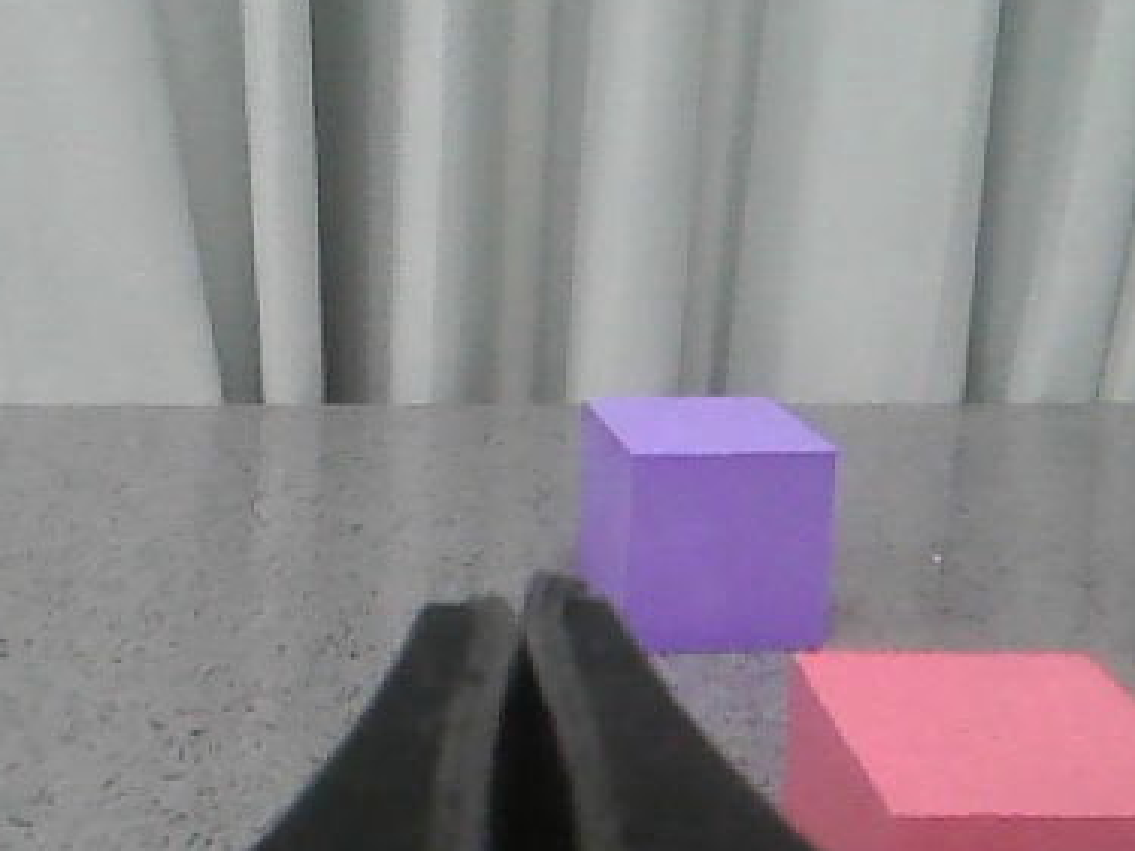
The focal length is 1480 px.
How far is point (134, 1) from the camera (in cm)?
62.2
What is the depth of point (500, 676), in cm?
10.6
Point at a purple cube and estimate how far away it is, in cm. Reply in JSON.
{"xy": [706, 489], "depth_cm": 41.6}
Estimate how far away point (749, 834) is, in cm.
8.1
